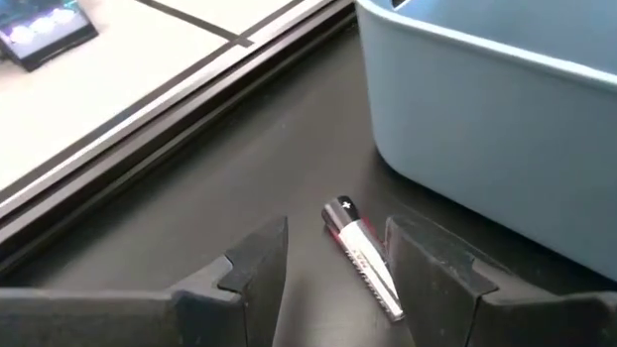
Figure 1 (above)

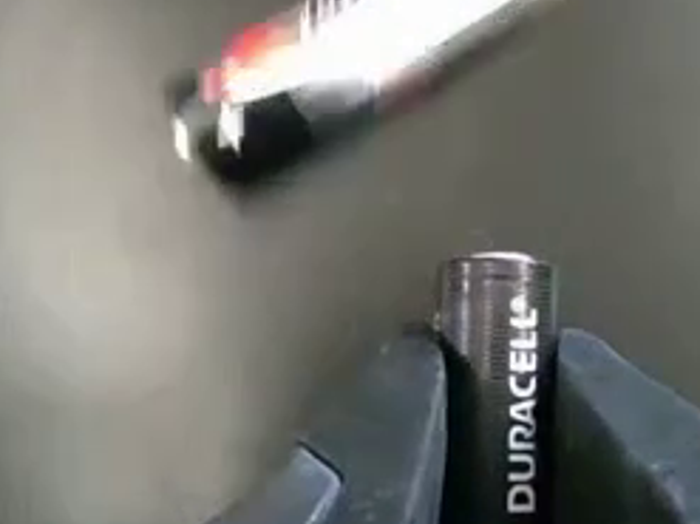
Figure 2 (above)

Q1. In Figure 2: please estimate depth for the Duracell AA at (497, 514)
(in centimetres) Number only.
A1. 9.0

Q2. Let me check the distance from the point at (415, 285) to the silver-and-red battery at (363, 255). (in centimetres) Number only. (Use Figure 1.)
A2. 4.2

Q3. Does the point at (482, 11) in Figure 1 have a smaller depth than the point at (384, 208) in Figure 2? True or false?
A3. False

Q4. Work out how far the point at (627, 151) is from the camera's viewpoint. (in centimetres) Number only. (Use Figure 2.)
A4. 11.9

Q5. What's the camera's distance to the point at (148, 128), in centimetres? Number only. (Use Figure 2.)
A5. 12.1

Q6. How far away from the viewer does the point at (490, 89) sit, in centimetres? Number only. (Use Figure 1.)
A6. 8.7

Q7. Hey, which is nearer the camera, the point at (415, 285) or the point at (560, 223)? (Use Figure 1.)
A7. point at (415, 285)

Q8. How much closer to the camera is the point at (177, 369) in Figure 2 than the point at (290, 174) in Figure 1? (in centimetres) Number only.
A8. 4.4

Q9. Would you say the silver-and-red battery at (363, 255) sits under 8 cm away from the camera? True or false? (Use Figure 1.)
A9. False

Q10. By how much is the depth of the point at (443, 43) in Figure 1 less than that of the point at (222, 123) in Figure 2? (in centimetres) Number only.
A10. 2.9

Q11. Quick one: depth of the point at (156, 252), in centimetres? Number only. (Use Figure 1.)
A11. 14.1

